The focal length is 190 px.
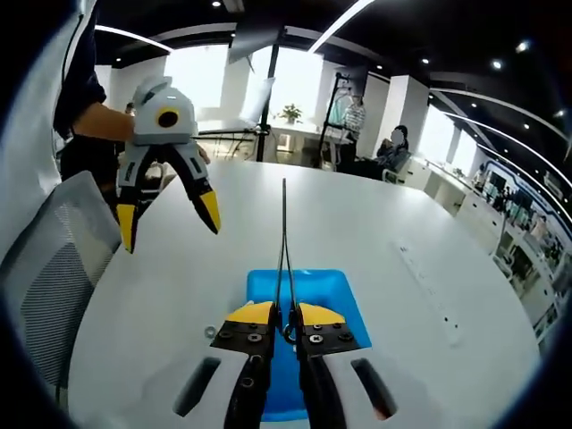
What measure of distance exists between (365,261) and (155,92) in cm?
41.6

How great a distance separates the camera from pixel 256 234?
350 millimetres

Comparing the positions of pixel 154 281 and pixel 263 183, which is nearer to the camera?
pixel 154 281

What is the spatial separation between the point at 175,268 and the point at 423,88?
15.741ft

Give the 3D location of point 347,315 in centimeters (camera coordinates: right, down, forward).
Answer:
(7.2, 11.4, 19.5)

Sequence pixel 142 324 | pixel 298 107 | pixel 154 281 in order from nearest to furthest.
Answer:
pixel 142 324
pixel 154 281
pixel 298 107

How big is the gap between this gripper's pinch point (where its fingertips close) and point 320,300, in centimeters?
13.5

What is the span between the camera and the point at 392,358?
168mm

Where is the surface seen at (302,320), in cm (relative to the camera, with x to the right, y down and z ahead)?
(0.8, 5.2, 8.7)

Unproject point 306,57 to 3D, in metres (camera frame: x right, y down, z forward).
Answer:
(0.414, -3.460, 2.940)

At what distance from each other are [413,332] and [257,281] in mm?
249

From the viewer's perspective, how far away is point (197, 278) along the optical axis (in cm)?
24.1

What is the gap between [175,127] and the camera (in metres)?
0.168

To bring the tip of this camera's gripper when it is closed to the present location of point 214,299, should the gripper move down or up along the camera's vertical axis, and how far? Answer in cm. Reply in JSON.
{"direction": "down", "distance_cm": 4.5}

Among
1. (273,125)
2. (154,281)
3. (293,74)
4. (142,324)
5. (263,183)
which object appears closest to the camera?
(142,324)

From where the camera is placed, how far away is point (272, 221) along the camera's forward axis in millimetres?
393

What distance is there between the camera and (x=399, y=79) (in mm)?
2676

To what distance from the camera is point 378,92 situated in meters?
3.209

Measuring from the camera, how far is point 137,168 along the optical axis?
0.154 m

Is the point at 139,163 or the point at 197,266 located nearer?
the point at 139,163

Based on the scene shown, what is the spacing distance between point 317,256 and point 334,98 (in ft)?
5.991

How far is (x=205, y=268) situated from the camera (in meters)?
0.259

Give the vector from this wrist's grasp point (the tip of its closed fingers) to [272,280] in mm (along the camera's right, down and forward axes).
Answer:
(-22, 12, 92)

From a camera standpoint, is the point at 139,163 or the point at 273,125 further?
the point at 273,125

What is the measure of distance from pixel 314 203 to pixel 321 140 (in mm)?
1538

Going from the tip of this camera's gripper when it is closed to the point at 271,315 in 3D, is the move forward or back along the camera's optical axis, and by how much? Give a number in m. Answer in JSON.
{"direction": "back", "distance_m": 0.034}

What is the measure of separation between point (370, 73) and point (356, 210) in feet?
15.023
